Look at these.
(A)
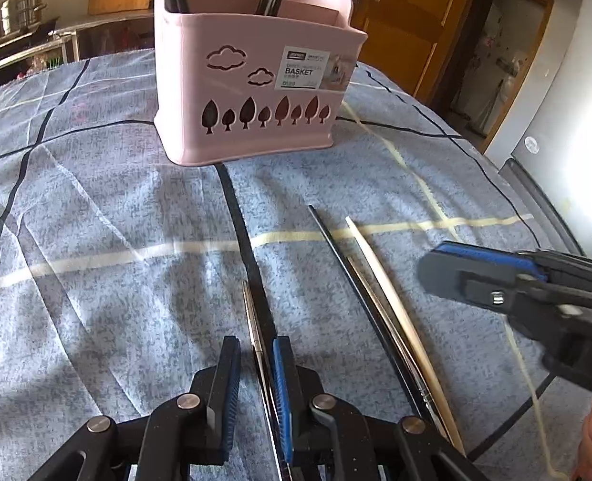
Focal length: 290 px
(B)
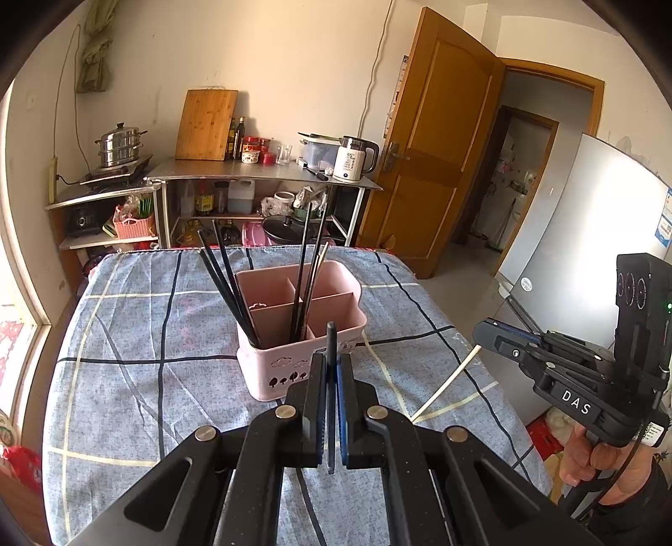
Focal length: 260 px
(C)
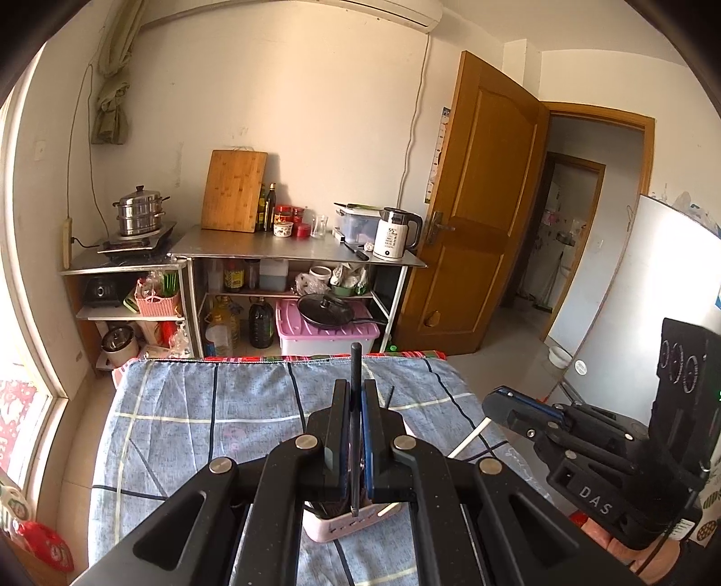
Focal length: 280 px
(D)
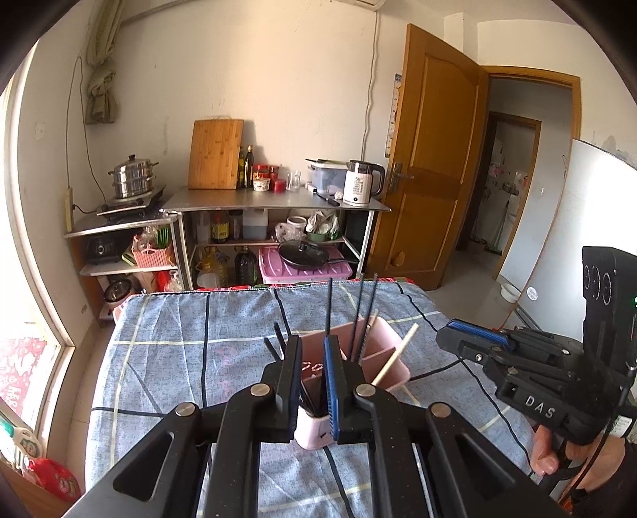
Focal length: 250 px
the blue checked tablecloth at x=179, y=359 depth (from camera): 0.376 m
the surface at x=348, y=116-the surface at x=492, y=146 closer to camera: the surface at x=348, y=116
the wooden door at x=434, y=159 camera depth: 1.303 m
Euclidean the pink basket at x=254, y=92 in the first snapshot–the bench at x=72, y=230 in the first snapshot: 0.146 m
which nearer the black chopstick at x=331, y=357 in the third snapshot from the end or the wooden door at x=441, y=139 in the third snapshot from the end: the black chopstick
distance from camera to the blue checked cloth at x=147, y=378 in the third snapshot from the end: 0.278 m
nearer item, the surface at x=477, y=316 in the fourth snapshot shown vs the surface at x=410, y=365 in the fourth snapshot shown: the surface at x=410, y=365 in the fourth snapshot shown
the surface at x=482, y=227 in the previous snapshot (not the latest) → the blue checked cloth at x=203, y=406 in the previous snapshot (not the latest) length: 1.606 m
